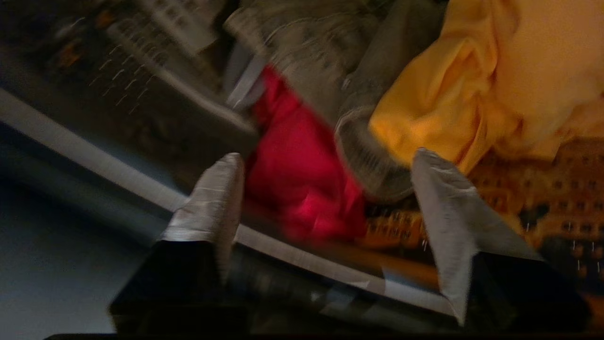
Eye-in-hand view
Operator: Estimate the camera's range to point <415, 37>.
Robot: Approx. 234 millimetres
Operator: Tell me if point <225, 124> is beyond 500 millimetres from the camera. True or false?
Robot: False
Operator: 100 millimetres — is point <313, 82> closer than that to the camera? True or false?
Robot: False
